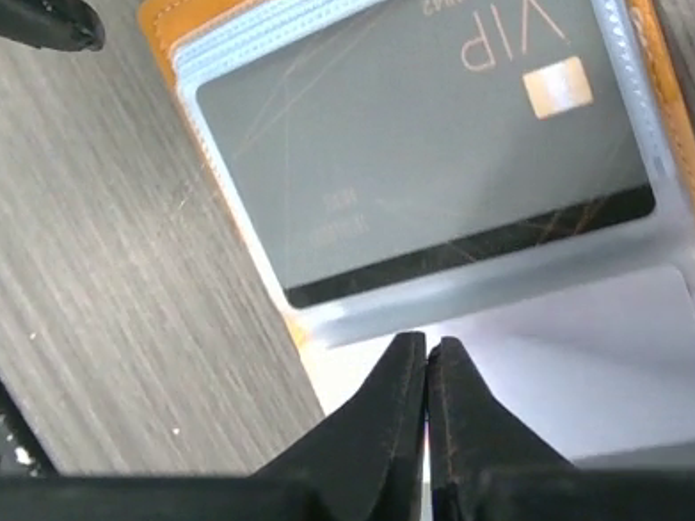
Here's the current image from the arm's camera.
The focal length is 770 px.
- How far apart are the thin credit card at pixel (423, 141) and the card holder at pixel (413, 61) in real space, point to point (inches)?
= 0.6
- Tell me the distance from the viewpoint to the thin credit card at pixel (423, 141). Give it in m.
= 0.149
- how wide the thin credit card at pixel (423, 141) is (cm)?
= 5.2
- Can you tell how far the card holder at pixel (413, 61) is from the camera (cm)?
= 14.4
